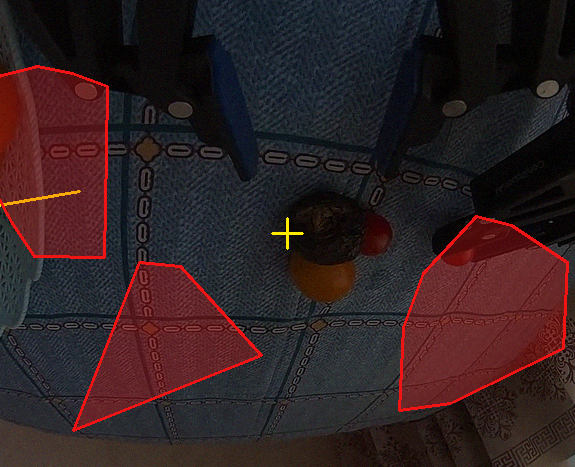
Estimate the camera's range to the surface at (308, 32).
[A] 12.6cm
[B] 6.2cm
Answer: A
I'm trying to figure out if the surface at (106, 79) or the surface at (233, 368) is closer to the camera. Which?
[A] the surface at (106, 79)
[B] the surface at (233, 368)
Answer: A
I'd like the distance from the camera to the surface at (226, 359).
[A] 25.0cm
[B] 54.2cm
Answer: A
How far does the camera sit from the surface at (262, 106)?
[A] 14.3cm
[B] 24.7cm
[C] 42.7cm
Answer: A
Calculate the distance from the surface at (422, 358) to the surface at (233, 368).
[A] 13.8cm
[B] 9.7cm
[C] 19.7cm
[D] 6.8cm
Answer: C
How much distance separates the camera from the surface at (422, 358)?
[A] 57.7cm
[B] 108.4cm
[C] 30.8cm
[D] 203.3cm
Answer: C
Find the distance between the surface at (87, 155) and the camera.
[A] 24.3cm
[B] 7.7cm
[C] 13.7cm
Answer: C
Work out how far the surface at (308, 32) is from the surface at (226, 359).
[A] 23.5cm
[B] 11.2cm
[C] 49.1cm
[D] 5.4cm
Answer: A
